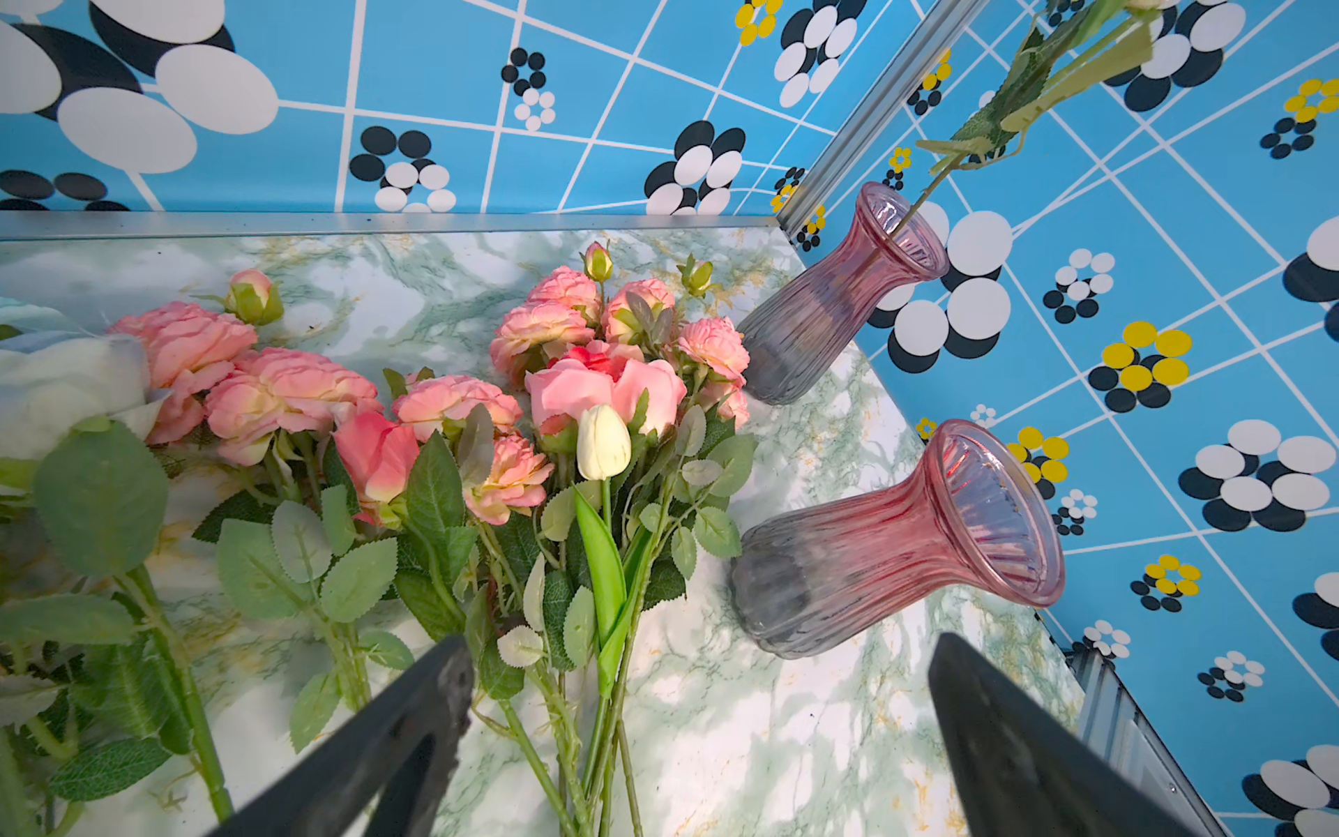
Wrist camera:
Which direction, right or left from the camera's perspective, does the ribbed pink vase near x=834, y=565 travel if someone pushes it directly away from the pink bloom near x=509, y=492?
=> right
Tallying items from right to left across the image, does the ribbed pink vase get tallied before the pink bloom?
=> yes
